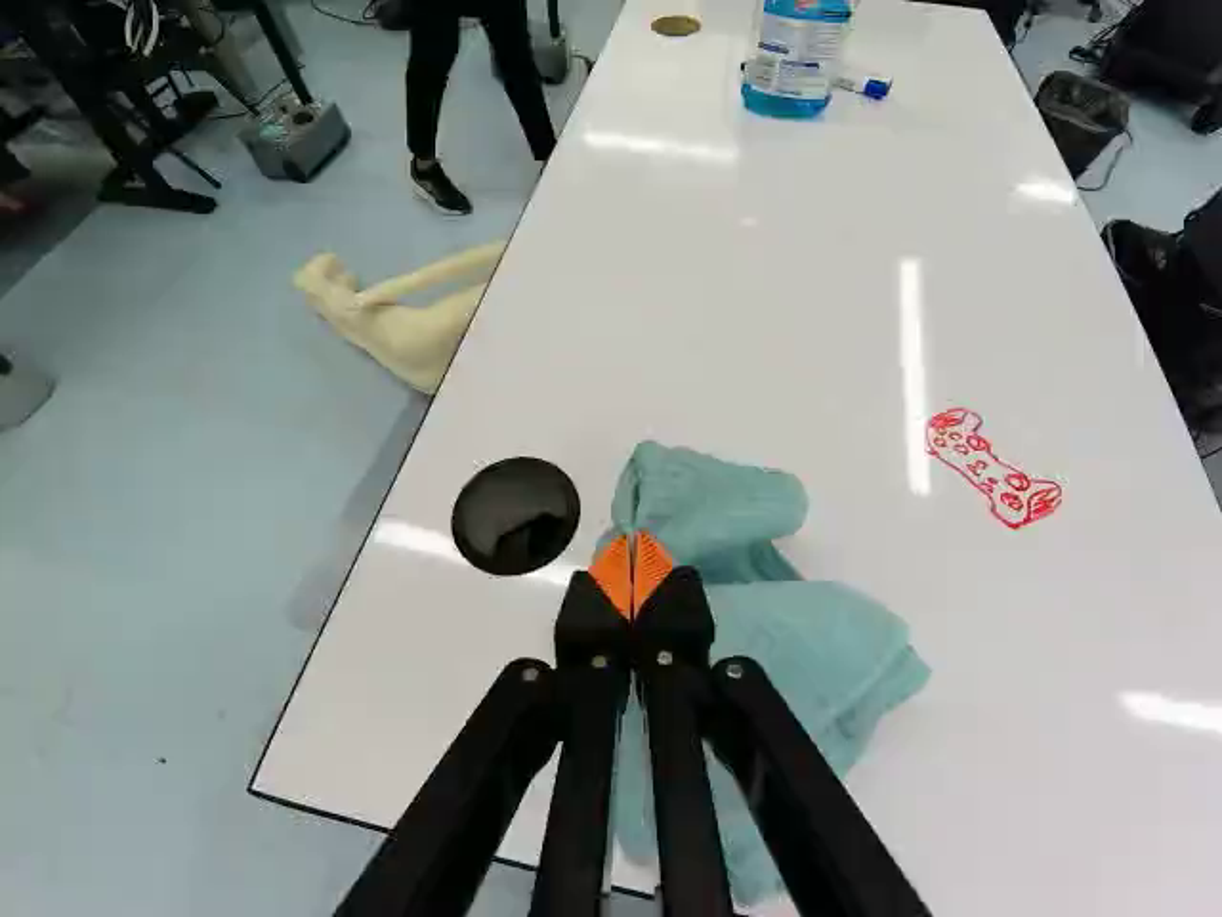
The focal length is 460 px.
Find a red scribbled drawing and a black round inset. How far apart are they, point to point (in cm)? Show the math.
Red scribbled drawing: at (1020, 497), depth ~ 32.0 cm
Black round inset: at (520, 507), depth ~ 32.2 cm
Gap in the image plane ~ 35.6 cm
Depth gap = 32.2 - 32.0 = 0.2 cm
Total distance = sqrt(gap in the image plane**2 + depth gap**2) = sqrt(35.6**2 + 0.2**2) = 35.6 cm
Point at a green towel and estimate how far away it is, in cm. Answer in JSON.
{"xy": [770, 610], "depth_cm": 19.2}
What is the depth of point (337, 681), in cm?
26.9
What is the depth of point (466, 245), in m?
1.592
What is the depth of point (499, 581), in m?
0.297
